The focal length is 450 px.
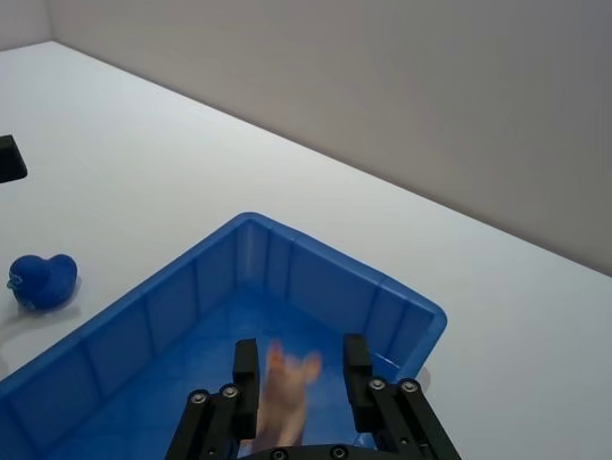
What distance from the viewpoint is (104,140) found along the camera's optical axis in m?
0.57

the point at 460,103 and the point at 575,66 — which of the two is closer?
the point at 575,66

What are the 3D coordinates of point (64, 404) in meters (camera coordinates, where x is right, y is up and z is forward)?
(-0.147, -0.106, 0.262)

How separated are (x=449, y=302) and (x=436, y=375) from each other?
0.08 m

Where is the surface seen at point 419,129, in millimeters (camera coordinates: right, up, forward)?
(128, 114, 516)

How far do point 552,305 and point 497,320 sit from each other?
65 mm

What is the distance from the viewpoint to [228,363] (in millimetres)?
332

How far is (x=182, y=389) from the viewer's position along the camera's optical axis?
12.23 inches

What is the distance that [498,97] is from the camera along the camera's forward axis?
452mm

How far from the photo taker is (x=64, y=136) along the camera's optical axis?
567 mm

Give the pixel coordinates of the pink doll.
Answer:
(284, 393)

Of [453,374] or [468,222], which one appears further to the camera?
[468,222]

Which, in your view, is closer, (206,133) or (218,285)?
(218,285)

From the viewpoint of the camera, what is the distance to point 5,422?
22.9 centimetres

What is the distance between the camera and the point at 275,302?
38.2cm

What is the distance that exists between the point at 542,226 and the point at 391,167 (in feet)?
0.59

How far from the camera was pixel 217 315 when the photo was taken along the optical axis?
0.36 m

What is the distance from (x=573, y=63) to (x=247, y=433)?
42.2 cm
